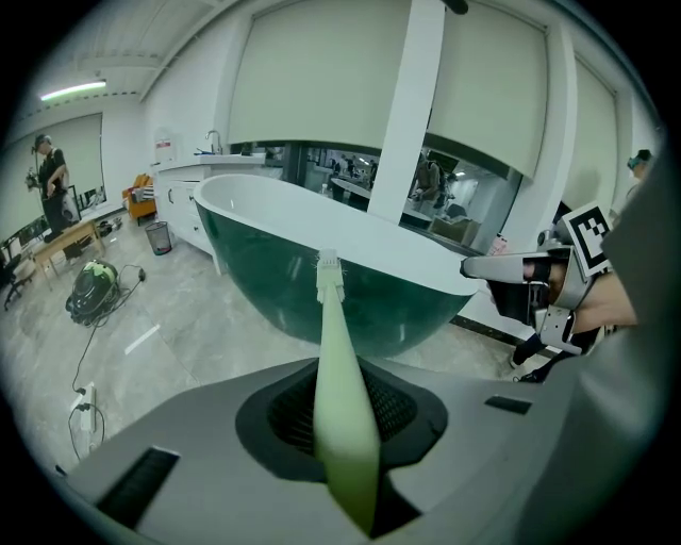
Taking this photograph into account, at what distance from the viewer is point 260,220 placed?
825mm

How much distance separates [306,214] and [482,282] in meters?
1.18

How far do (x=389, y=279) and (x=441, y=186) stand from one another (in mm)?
1057

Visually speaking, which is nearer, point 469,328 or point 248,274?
point 248,274

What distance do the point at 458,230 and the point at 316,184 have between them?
1224 mm

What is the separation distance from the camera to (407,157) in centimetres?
70.7

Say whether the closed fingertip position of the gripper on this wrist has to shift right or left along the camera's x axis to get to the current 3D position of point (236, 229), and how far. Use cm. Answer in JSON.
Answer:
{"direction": "left", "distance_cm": 29.7}

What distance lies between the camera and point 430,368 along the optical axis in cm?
71.1

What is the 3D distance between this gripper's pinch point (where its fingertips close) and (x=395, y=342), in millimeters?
550

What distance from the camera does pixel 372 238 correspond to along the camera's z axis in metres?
0.90

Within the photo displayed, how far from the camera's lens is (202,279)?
0.92 meters

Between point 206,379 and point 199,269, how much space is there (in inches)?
33.40

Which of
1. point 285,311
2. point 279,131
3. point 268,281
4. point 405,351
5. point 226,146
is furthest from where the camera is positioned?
point 226,146

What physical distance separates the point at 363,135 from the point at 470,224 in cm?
100.8

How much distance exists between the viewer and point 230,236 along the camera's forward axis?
0.42 meters

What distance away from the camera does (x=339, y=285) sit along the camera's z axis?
0.884ft

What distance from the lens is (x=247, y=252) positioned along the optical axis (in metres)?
0.44

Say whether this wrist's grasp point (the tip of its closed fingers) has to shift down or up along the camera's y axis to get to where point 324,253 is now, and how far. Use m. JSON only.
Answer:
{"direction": "up", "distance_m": 0.089}

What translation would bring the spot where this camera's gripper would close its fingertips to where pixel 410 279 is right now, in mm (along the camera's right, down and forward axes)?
(166, -36, 277)

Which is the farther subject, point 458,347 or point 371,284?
point 458,347

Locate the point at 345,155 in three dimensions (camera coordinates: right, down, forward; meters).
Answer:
(0.033, -0.888, 1.067)

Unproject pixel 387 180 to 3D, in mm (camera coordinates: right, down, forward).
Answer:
(258, -508, 797)

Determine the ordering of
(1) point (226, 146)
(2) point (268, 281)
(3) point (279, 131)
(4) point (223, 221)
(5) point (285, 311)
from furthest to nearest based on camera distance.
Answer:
(1) point (226, 146), (3) point (279, 131), (5) point (285, 311), (2) point (268, 281), (4) point (223, 221)

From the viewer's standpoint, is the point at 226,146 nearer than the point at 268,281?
No

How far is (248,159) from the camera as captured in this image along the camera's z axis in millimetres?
818

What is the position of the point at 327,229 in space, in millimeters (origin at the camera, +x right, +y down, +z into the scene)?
(-82, -259, 941)

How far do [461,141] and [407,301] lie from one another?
101.8cm
